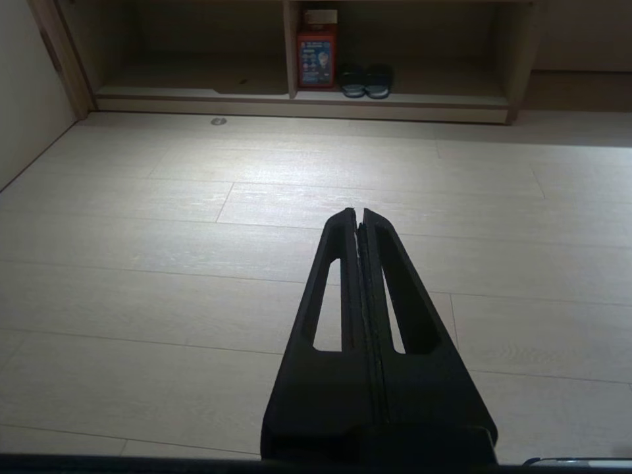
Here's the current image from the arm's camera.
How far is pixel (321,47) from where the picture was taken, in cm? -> 154
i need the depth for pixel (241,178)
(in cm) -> 131
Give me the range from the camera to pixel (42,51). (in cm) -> 143
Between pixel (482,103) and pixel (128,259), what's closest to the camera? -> pixel (128,259)
